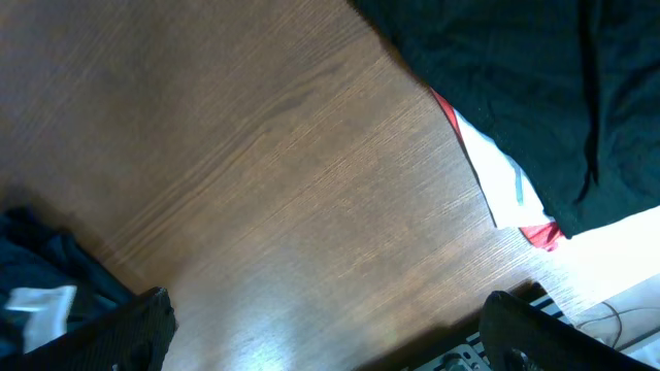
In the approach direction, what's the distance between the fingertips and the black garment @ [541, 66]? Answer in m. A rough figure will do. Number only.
0.24
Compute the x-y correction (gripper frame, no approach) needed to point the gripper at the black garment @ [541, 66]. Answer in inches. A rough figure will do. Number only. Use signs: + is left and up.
-7, 2
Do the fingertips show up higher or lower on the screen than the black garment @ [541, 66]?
lower
